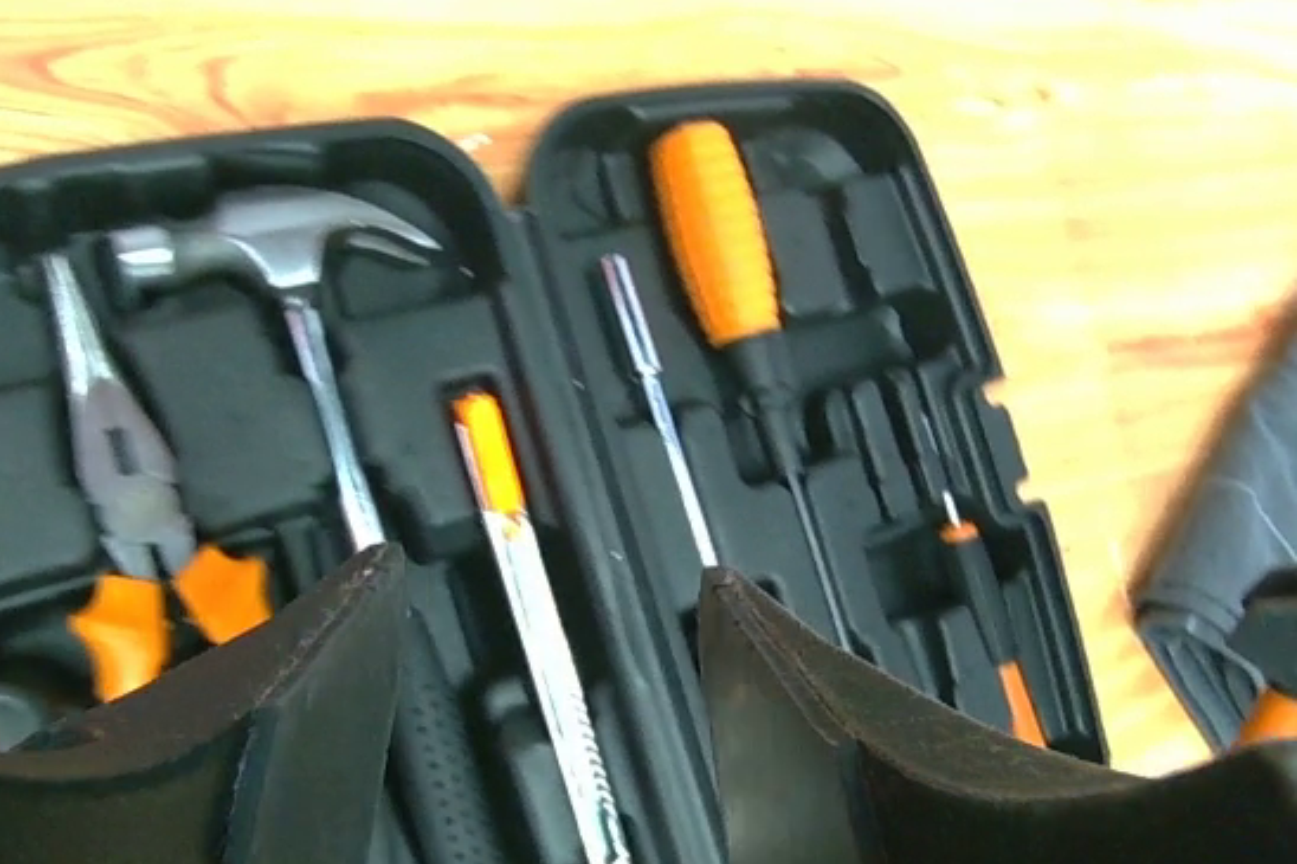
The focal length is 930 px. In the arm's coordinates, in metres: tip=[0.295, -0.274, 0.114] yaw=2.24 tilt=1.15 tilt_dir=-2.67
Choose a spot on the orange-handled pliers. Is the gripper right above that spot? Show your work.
Orange-handled pliers: at (121, 458)
Where the gripper would land: (395, 615)
Gap right in the image ≈ -0.068 m
Gap up in the image ≈ 0.028 m
Image right, in the arm's axes = (cos(yaw), sin(yaw)) = (cos(2.24), sin(2.24)) = (-0.620, 0.784)
Image up, in the arm's axes = (-sin(yaw), cos(yaw)) = (-0.784, -0.620)
Move = gap right · image right + gap up · image up = -0.068 · (-0.620, 0.784) + 0.028 · (-0.784, -0.620) = (0.020, -0.071) m
Target = tip + move = (0.295, -0.274) + (0.020, -0.071) = (0.315, -0.345) m
Length of the move = √(0.020² + (-0.071)²) = 0.074 m
Lined up (within 0.02 m)? 0.074 ≥ 0.02, so no
